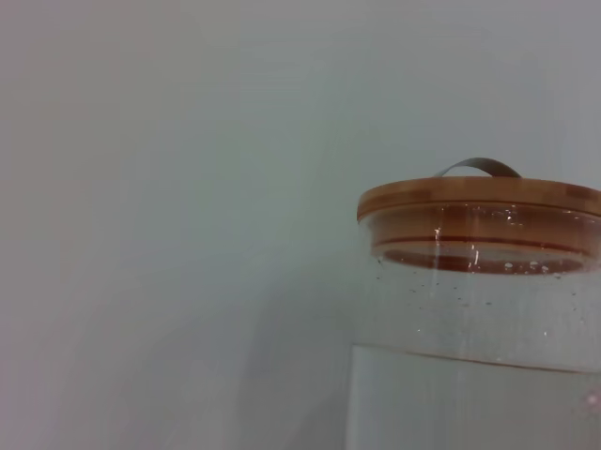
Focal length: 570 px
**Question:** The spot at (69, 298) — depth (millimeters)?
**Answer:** 379mm

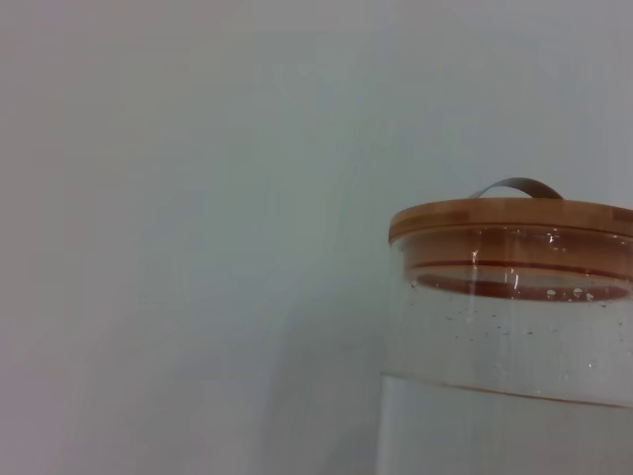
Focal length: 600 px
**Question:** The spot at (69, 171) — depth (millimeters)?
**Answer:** 397mm

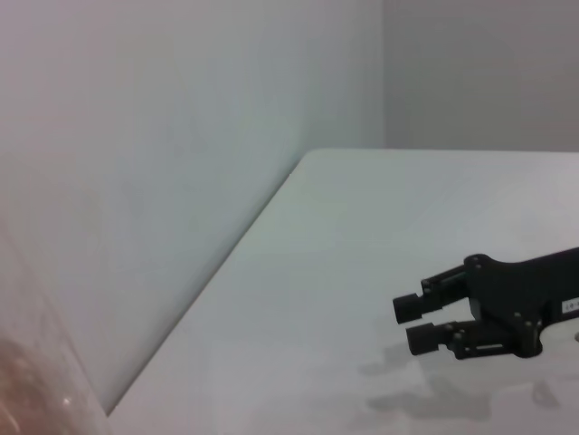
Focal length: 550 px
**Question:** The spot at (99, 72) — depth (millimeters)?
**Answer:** 393mm

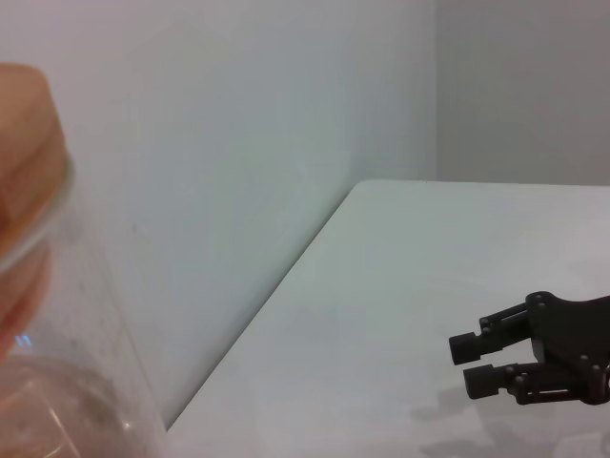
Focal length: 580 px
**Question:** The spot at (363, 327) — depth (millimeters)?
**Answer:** 538mm

